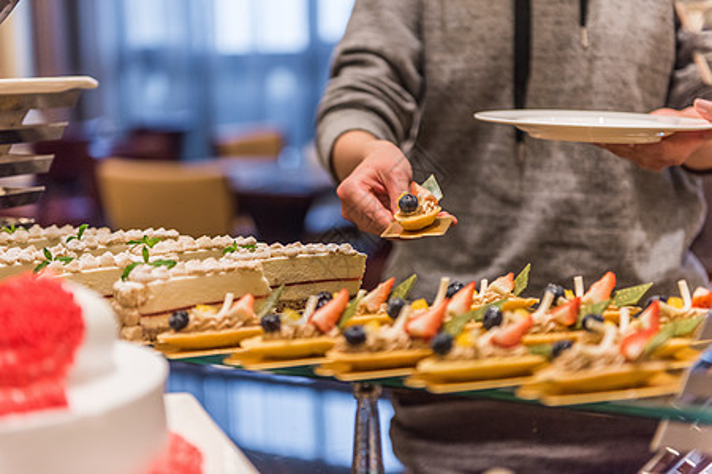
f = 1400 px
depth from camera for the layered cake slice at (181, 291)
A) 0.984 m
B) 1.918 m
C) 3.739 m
A) 0.984 m
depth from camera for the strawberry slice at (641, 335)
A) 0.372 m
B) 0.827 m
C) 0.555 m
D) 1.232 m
B) 0.827 m
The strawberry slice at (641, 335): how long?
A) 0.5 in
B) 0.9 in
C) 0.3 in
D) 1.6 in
D) 1.6 in
